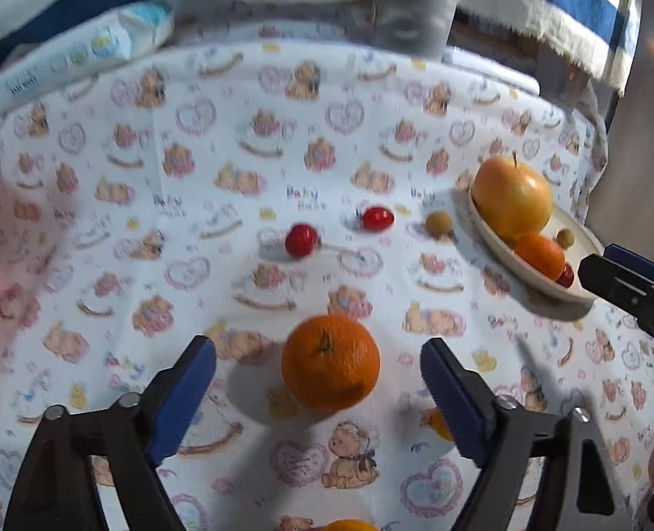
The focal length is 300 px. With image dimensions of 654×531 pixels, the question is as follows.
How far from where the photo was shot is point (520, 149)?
11.92 inches

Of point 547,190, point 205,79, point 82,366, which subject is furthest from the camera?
point 547,190

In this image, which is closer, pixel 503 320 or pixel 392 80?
pixel 503 320

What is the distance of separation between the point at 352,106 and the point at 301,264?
5.84 inches

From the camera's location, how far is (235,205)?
0.860ft

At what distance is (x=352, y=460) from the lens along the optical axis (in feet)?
0.415

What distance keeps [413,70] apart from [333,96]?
8.1cm

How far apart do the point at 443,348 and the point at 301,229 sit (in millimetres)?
139

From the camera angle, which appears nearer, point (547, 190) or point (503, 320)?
point (503, 320)

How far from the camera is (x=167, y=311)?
0.175 metres

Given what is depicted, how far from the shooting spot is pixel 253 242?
0.231 meters

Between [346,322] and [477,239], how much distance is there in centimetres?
19.0

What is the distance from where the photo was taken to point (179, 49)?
0.177 meters

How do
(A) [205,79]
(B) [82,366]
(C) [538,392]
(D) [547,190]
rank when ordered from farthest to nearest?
1. (D) [547,190]
2. (A) [205,79]
3. (C) [538,392]
4. (B) [82,366]

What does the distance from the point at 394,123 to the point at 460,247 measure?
0.132m

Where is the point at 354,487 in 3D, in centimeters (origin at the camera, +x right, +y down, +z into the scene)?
(1.5, 11.0, 11.6)

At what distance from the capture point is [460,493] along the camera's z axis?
0.366 feet

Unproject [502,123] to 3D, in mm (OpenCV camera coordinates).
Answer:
(205, -162, 271)

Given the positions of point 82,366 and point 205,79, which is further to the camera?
point 205,79

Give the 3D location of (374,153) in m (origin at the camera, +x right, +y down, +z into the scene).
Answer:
(0.047, -0.109, 0.271)

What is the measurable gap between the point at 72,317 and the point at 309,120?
25.4cm

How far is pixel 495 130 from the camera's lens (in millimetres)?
276

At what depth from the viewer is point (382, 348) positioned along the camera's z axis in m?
0.176
